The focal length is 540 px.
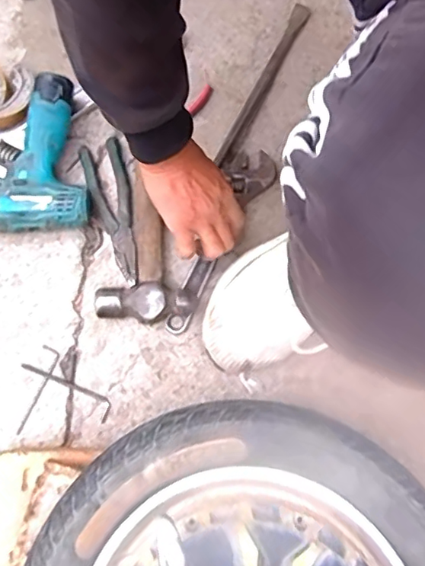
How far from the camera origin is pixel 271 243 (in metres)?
0.60

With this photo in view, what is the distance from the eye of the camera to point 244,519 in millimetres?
417

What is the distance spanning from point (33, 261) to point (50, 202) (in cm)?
8.0

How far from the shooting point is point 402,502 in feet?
1.44

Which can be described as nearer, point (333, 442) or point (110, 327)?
point (333, 442)

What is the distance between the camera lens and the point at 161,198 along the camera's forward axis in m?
0.54

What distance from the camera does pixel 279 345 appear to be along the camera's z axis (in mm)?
578

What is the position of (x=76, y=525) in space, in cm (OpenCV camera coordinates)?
(-10.5, 18.4, 42.7)

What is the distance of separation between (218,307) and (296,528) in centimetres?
24.1

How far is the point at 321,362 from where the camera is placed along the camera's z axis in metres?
0.61

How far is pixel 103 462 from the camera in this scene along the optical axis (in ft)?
1.45

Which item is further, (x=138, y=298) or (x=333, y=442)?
(x=138, y=298)

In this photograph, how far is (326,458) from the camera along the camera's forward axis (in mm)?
445

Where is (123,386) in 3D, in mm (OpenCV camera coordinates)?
(-99, 113, 605)

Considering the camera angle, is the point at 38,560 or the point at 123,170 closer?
the point at 38,560

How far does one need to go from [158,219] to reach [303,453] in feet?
0.99

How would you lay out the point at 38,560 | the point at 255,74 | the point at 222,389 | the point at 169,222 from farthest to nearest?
the point at 255,74 → the point at 222,389 → the point at 169,222 → the point at 38,560

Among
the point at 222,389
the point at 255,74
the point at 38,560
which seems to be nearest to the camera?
the point at 38,560

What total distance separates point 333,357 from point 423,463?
0.14 m

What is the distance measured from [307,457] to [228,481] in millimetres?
65

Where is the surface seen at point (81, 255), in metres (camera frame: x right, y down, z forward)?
(-0.158, -0.033, 0.640)

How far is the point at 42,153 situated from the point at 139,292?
0.20m

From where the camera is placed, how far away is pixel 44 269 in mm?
632
